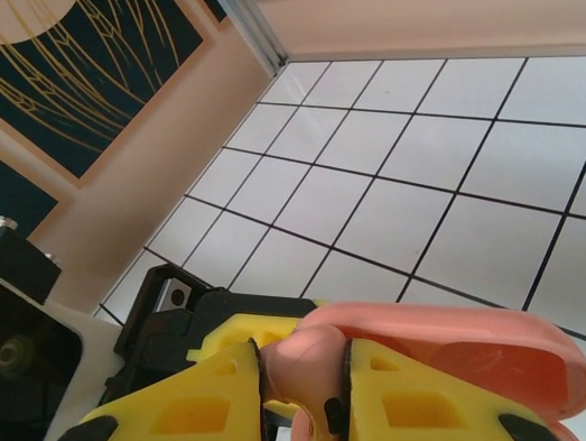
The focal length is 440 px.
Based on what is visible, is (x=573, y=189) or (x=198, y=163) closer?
(x=573, y=189)

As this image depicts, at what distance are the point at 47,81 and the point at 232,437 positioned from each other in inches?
26.25

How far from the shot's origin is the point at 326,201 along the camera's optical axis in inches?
20.79

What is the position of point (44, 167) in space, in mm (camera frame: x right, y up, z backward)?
(-350, 74, -619)

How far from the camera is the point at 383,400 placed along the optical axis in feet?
0.224

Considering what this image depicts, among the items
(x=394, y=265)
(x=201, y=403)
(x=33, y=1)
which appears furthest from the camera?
(x=33, y=1)

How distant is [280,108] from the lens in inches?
27.53

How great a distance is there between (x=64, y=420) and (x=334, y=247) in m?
0.377

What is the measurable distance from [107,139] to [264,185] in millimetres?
264

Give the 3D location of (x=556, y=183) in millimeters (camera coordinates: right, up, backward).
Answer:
(238, 33, -395)

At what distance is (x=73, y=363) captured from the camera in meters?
0.125

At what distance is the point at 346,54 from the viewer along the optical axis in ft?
2.296

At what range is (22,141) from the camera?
0.594m

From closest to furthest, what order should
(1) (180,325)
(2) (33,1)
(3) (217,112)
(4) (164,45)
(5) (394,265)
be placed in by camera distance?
1. (1) (180,325)
2. (5) (394,265)
3. (2) (33,1)
4. (4) (164,45)
5. (3) (217,112)

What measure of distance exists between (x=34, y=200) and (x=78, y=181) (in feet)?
0.214

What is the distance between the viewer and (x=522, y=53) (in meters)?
0.506

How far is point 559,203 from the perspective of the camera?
0.383 m

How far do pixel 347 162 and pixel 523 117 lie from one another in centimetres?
20.0

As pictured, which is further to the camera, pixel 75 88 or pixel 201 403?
pixel 75 88

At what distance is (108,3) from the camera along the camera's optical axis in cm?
62.6

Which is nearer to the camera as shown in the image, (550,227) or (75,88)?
(550,227)

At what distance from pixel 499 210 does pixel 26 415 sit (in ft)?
1.304

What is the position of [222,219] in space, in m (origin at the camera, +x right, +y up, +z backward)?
(-0.097, 0.002, -0.610)
